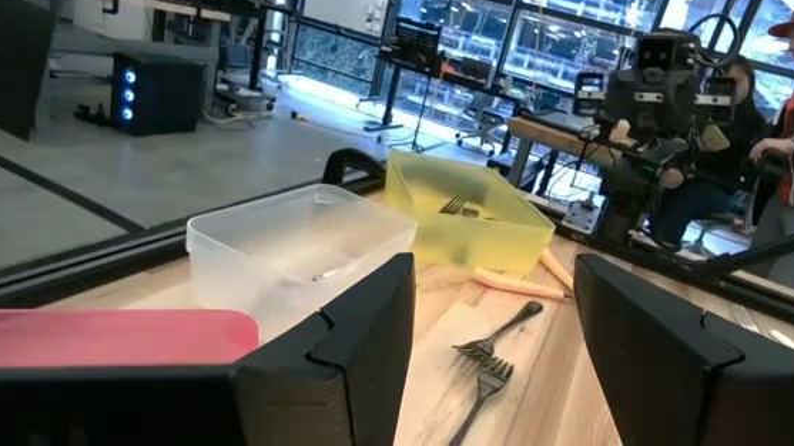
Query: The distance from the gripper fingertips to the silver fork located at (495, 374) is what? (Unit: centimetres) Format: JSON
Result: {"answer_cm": 30.1}
